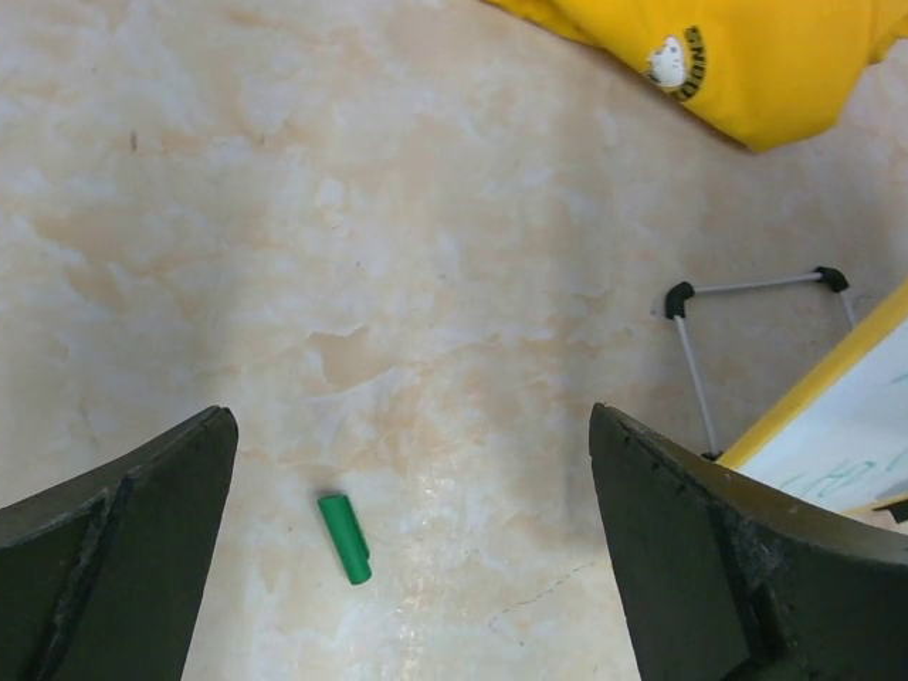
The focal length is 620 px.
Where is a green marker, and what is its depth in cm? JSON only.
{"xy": [335, 504], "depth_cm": 27.2}
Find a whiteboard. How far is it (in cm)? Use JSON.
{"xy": [883, 429], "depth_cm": 25.0}
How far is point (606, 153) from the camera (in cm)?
36.2
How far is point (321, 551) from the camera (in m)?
0.278
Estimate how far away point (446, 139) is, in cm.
32.3
